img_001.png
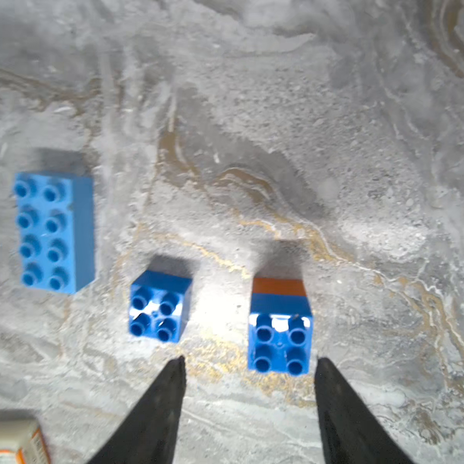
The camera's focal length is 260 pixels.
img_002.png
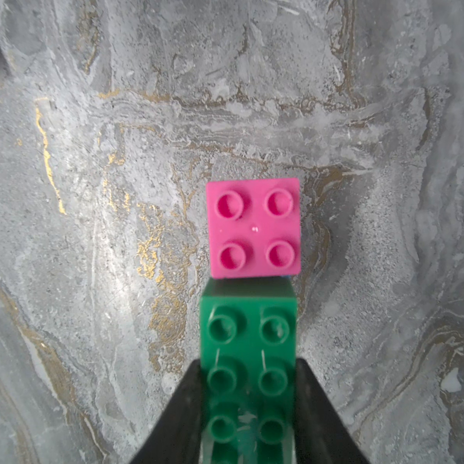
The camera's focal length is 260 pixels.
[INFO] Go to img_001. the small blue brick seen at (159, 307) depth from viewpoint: 14.7 cm
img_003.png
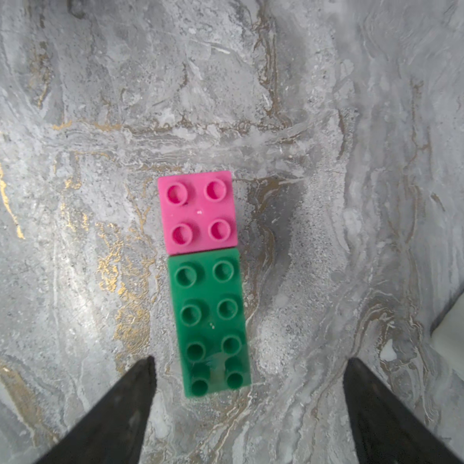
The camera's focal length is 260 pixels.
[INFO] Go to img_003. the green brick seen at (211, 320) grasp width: 3.1 cm
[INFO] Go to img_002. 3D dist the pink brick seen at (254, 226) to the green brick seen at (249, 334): 3.2 cm
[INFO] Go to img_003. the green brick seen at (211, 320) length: 6.3 cm
